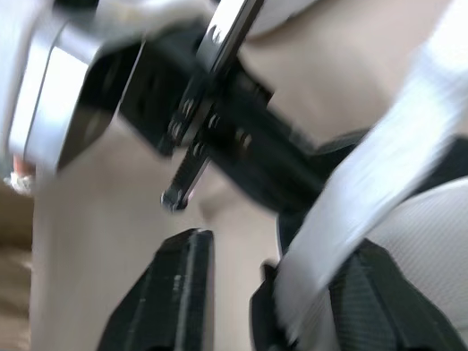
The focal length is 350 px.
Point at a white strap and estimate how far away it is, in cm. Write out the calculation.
Position in the image: (402, 149)
Opposite edges: (365, 139), (423, 178)
Apparent size = √((423 - 365)² + (178 - 139)²) = 70 px
Real size ≈ 1.5 cm
Depth = focal length × real size / apparent size = 350 × 1.5 / 70 = 7.5 cm
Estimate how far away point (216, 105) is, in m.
0.14
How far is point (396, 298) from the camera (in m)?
0.06
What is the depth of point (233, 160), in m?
0.14
